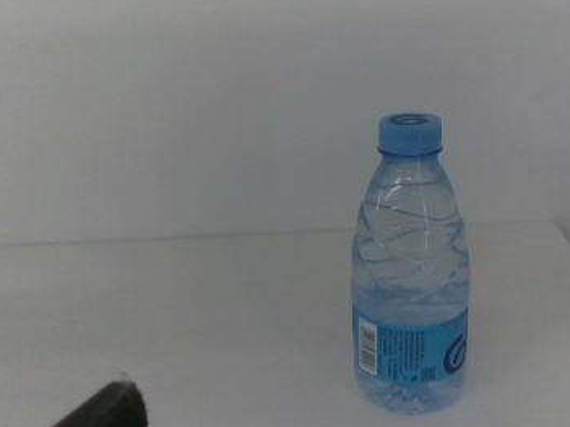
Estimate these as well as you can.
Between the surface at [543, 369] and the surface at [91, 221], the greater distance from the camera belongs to the surface at [91, 221].
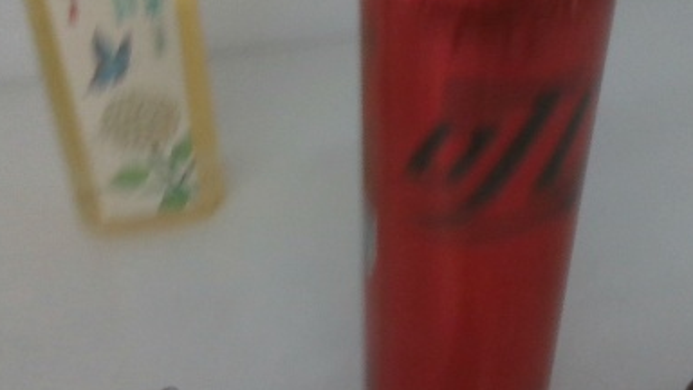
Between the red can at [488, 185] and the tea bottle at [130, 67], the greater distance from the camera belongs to the tea bottle.
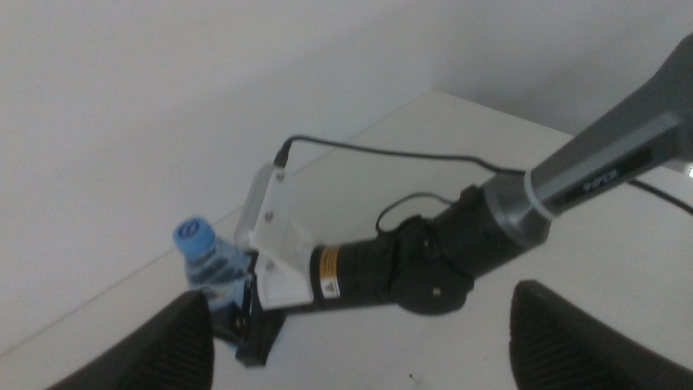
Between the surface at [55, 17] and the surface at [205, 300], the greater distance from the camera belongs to the surface at [55, 17].
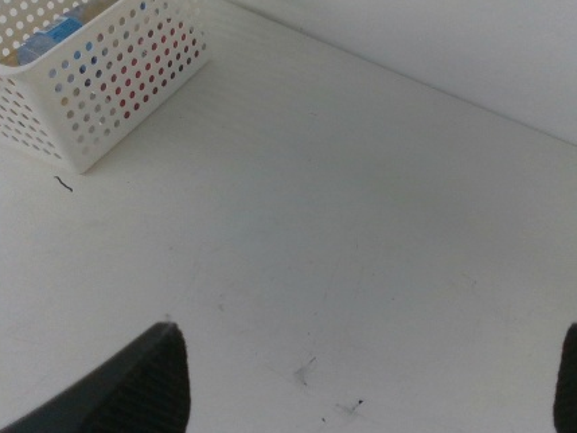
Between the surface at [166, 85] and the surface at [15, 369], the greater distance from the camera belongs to the surface at [166, 85].
